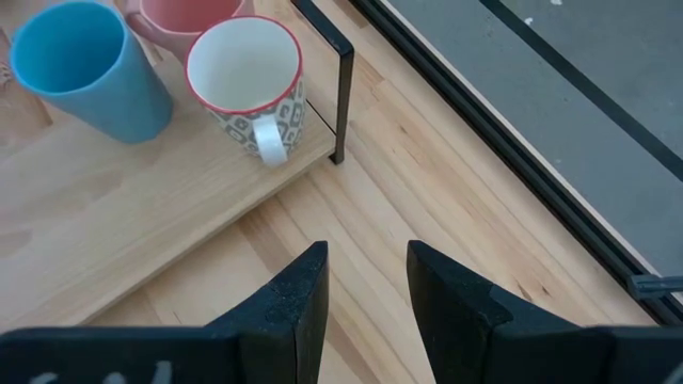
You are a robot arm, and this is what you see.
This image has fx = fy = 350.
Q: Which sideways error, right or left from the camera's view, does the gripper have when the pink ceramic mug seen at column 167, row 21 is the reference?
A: Right
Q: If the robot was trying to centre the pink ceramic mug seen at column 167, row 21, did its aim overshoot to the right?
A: Yes
